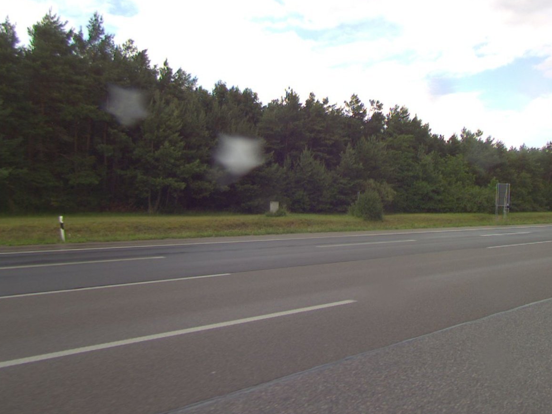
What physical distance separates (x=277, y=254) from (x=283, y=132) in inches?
1450

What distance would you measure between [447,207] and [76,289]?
2009 inches

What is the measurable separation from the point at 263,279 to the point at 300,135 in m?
41.1

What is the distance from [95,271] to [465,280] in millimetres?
7796

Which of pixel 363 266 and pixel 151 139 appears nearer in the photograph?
pixel 363 266

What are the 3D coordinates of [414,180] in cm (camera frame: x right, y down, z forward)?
(1640, -297, 5499)

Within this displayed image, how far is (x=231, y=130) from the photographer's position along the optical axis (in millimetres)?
43066

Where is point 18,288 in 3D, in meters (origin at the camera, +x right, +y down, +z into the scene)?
(-4.56, 1.39, 8.50)

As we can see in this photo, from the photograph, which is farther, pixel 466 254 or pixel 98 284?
pixel 466 254

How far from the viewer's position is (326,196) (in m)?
44.1

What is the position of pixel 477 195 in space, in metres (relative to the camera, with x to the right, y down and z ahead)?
(23.46, -1.28, 54.08)

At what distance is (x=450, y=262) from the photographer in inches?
468

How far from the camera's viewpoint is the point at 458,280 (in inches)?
355

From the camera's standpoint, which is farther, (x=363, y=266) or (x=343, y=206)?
(x=343, y=206)

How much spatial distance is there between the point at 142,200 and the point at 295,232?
17557 mm

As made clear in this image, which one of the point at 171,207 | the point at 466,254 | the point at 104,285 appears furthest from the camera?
the point at 171,207

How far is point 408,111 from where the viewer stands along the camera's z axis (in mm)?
62944

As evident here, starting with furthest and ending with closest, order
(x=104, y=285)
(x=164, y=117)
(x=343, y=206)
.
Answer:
(x=343, y=206)
(x=164, y=117)
(x=104, y=285)

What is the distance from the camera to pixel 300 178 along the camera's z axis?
45.1m

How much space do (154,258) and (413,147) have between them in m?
55.7

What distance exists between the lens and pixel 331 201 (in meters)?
45.6

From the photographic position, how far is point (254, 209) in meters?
38.3

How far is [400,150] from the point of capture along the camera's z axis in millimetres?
55718
